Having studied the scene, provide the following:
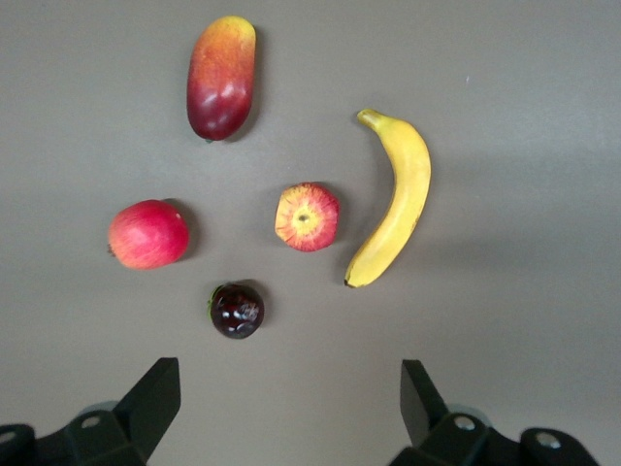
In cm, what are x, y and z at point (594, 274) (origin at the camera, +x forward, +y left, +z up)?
(41.9, -31.6, -4.2)

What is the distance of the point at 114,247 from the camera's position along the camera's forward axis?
0.385 meters

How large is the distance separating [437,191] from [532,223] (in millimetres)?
111

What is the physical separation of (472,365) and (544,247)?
16.2 cm

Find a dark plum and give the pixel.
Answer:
(238, 311)

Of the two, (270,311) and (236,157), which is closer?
(236,157)

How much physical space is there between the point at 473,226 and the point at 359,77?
0.206m

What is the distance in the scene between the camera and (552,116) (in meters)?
0.391

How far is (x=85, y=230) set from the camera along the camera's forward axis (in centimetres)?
45.2

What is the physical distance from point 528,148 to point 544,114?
0.037 meters

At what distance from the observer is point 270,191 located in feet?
1.406

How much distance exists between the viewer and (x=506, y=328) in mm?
438

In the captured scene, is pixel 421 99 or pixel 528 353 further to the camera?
pixel 528 353

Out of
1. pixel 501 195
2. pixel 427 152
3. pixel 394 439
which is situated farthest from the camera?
pixel 394 439

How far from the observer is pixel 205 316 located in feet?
1.517

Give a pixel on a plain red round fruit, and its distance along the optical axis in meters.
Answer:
(148, 234), 0.378 meters

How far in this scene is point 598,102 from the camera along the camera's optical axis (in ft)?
1.266

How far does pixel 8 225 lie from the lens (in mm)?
457

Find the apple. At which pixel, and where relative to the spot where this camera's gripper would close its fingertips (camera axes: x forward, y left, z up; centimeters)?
(308, 218), offset (20.3, -0.5, 8.0)

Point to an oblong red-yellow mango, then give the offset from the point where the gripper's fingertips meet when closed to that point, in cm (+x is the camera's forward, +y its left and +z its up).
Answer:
[221,79], offset (19.3, 7.7, 21.3)

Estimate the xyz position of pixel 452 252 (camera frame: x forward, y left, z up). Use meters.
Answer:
(0.427, -0.158, -0.018)

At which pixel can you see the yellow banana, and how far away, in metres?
[393,199], 0.389 metres
